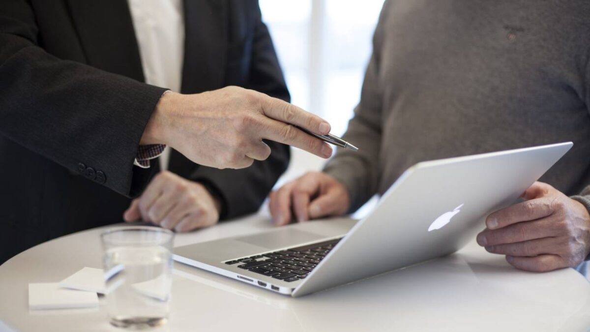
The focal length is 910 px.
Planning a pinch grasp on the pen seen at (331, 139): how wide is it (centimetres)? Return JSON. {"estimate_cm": 1.0}
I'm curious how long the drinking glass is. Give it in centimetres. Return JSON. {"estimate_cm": 9.0}
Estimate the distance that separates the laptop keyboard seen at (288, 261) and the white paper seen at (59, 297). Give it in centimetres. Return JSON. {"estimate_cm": 24.7}
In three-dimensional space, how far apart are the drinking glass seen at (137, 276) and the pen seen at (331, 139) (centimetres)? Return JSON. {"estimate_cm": 26.6}
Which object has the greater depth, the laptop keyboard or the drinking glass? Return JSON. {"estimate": "laptop keyboard"}
